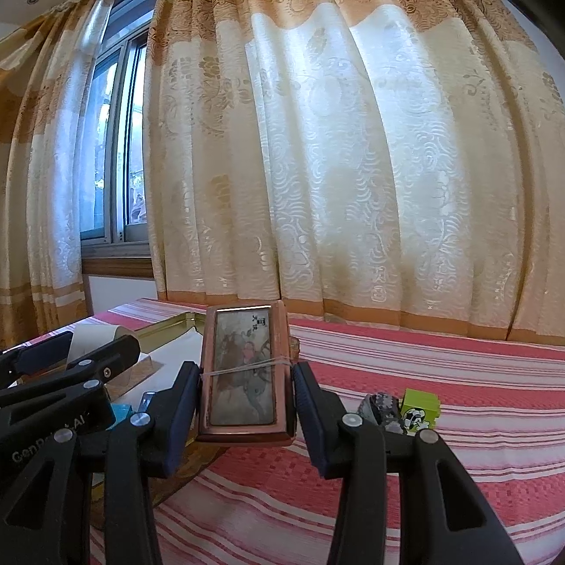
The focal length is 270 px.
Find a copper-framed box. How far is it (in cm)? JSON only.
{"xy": [224, 422], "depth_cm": 10.2}
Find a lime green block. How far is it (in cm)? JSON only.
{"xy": [420, 409], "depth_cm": 19.6}
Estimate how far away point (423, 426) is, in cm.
19.5
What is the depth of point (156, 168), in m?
0.57
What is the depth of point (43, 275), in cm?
80.7
